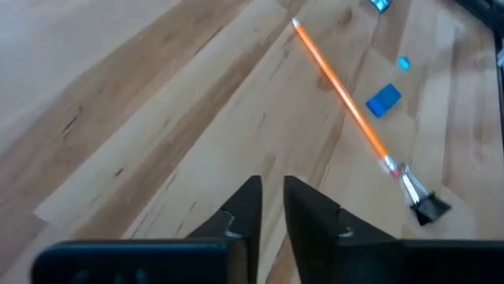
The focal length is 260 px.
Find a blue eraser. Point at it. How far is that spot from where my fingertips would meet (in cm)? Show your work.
Where the fingertips would meet: pixel (277, 188), depth ≈ 11.0 cm
Blue eraser: pixel (382, 102), depth ≈ 26.7 cm
Ahead = object depth − fingertip depth = 26.7 − 11.0 = 15.7 cm
Right of the fingertips ≈ 12.5 cm
Down from the fingertips ≈ -6.3 cm
Distance = √(ahead² + right² + down²) = √(15.7² + 12.5² + (-6.3)²) = 21.0 cm
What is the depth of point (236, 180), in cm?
18.4
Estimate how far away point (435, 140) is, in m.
0.289
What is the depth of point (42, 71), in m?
0.164
